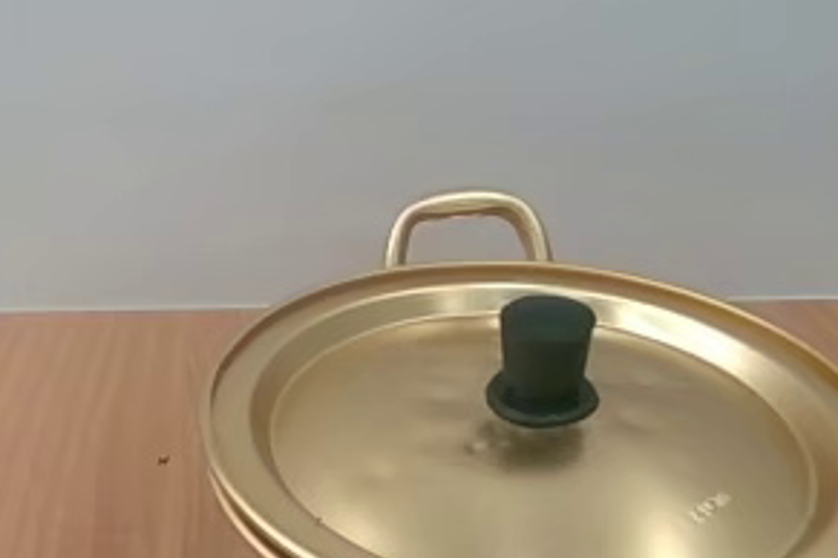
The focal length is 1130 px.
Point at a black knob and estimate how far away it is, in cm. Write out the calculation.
Location: (542, 389)
Edges: (542, 297), (542, 427)
Apparent span = 427 − 297 = 130 px
Real span ≈ 3.2 cm
Depth = focal length × real span / apparent span = 1130 × 3.2 / 130 = 27.8 cm
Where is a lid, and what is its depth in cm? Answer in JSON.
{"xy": [499, 447], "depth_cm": 26.8}
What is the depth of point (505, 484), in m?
0.26
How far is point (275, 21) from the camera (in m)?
0.44
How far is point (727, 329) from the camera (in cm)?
32.1
